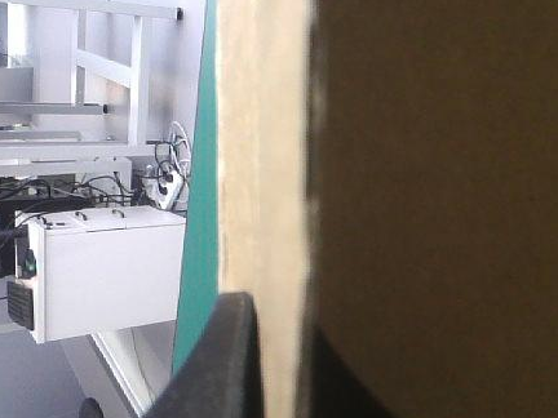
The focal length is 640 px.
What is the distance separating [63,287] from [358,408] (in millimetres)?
2971

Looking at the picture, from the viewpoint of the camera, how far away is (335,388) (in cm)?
8.5

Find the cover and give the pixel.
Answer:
(264, 151)

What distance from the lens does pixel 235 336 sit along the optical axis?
0.10 meters

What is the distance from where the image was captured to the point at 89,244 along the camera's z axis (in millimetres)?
2868

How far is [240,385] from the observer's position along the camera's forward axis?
87 millimetres

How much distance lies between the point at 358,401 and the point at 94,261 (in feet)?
9.69

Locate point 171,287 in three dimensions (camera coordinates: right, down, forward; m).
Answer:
(-0.522, 0.378, 3.105)

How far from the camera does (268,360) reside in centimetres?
10.0

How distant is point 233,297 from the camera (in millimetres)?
115

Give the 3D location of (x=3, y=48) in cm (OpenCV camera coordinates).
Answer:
(-198.4, -115.9, 450.8)

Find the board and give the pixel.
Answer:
[468, 151]

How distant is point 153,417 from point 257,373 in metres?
0.03

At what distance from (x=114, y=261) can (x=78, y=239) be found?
202 millimetres

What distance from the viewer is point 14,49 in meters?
4.53

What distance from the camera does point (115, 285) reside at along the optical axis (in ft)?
9.78
